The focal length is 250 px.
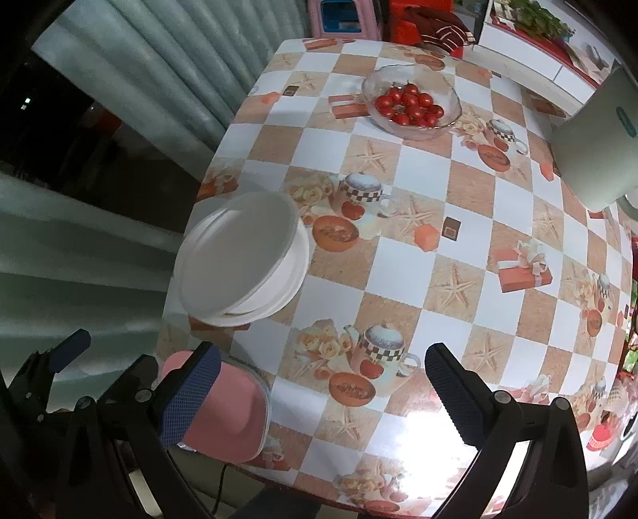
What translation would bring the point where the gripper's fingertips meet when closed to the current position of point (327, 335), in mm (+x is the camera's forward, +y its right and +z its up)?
(132, 5, -33)

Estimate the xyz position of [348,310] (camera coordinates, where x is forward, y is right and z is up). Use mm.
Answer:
(260, 28, -41)

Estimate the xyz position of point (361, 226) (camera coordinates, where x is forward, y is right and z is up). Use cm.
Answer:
(26.7, 4.4, 5.1)

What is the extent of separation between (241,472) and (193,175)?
0.843m

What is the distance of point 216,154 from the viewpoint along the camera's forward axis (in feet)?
1.032

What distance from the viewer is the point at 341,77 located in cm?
29.4

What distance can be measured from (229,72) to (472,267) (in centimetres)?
86.1

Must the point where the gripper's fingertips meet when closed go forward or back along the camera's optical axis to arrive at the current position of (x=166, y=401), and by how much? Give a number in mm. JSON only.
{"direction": "back", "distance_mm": 67}

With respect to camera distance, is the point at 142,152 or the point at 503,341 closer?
the point at 503,341

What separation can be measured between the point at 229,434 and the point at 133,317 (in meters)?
0.513

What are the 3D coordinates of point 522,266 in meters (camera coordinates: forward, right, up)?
(0.226, 0.243, 0.007)

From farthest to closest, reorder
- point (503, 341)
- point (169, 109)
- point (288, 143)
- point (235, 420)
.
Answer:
point (169, 109), point (288, 143), point (235, 420), point (503, 341)

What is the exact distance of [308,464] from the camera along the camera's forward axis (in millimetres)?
245

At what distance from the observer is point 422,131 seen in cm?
22.2

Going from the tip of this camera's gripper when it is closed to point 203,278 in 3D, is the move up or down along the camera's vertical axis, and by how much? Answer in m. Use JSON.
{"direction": "up", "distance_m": 0.031}

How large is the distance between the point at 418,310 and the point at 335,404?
0.141 metres

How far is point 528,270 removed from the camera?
0.224 metres

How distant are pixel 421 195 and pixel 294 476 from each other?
0.395 metres

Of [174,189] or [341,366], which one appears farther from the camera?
[174,189]

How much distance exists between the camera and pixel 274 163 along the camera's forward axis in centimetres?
29.5

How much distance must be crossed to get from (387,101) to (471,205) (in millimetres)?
171

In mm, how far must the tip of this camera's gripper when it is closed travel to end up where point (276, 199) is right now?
133

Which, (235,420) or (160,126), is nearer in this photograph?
(235,420)

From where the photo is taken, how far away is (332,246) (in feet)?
0.887

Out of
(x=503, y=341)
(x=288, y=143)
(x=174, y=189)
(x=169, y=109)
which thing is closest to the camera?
(x=503, y=341)

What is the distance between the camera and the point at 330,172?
0.281 metres

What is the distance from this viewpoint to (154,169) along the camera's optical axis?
110.2 centimetres
